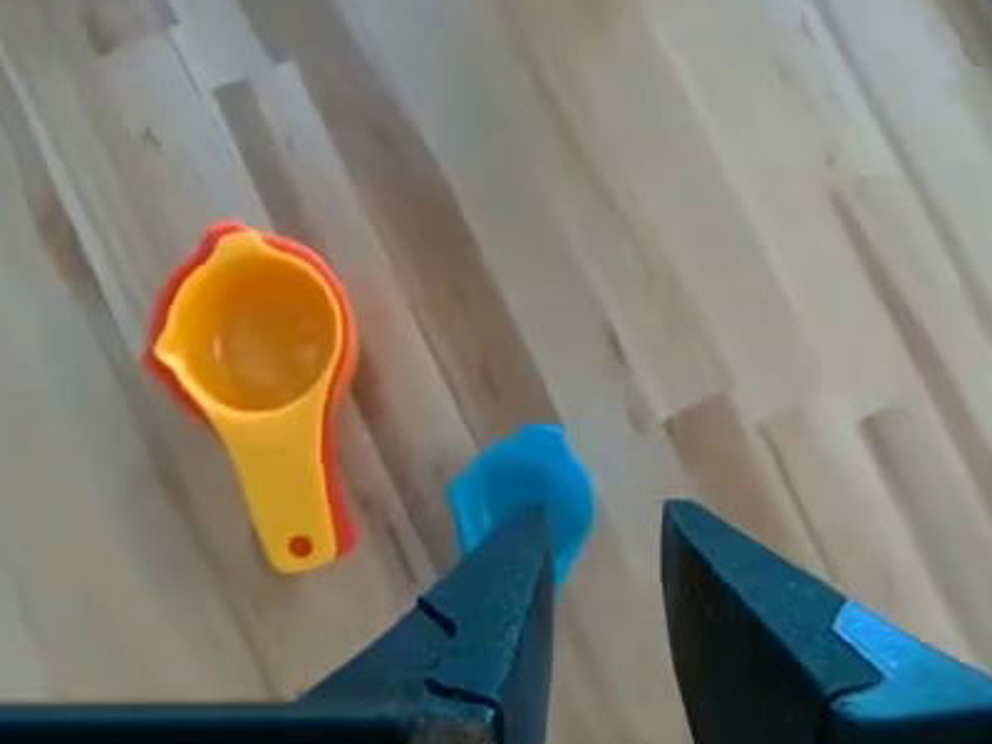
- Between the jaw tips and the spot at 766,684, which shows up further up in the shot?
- the jaw tips
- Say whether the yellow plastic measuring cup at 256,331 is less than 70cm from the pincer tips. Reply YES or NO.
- YES
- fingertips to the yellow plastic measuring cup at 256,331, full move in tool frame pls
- 14.2cm to the left, 4.4cm down, 25.8cm forward
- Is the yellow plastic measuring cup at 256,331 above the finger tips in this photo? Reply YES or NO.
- YES
